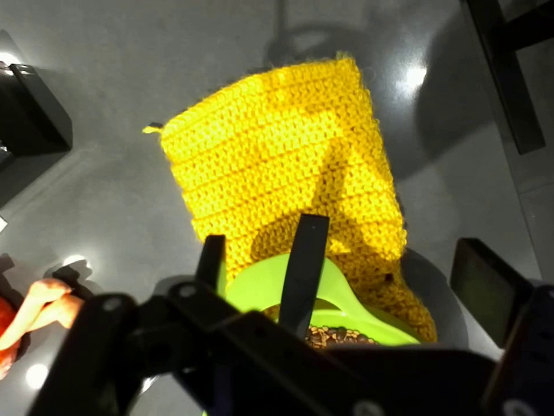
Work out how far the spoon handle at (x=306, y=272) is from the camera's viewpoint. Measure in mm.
248 mm

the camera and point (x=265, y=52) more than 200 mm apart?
Yes

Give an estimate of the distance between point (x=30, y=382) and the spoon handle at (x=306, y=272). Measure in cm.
35.6 cm

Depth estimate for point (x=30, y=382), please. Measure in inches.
16.9 in

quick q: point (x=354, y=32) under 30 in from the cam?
Yes

